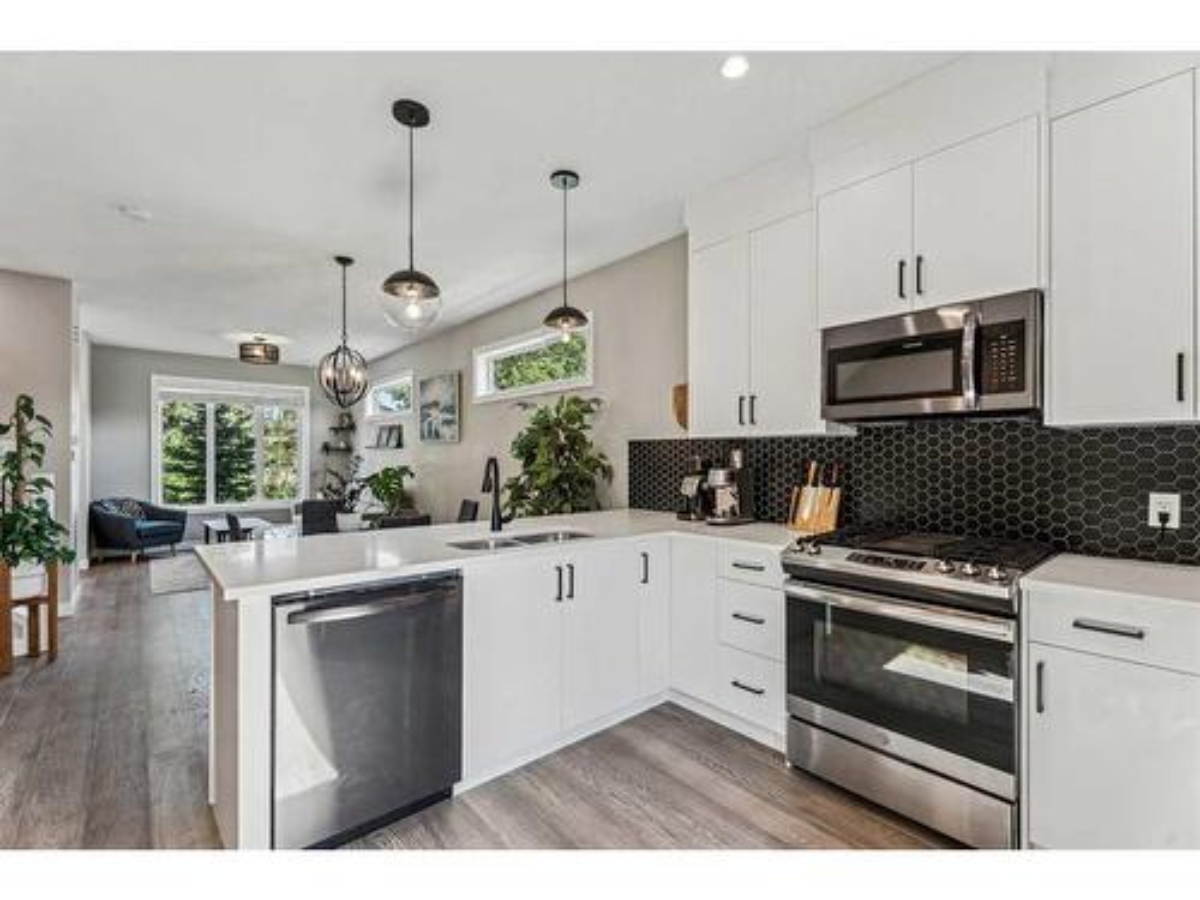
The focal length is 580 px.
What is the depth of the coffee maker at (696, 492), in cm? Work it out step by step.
Edge pixels: (696, 455), (692, 520)
Actual span ≈ 35.7 cm
Span in the image = √((696 - 692)² + (520 - 455)²) = 65 px
Distance from the camera = focal length × actual span / span in the image = 580 × 35.7 / 65 = 318.6 cm
